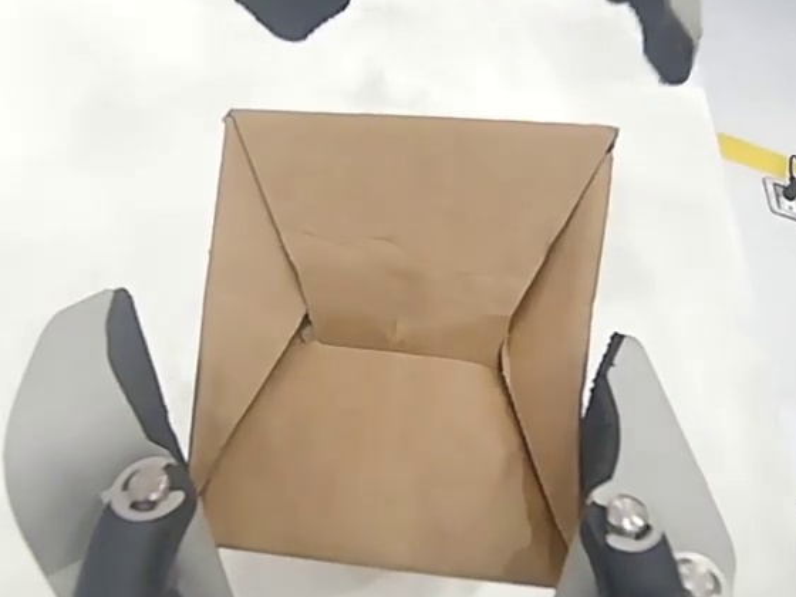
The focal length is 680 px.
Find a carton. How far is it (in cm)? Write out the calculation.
Pixel: (402, 228)
Edge pixels: (373, 567), (420, 116)
Size in pixels = sqrt((420 - 373)^2 + (567 - 116)^2) = 453 px
Physical size: about 8.2 cm
Distance = focal length * physical size / size in pixels = 680 * 8.2 / 453 = 12.3 cm
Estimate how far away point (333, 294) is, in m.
0.124
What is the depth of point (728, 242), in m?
0.456
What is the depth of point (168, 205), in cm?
33.4
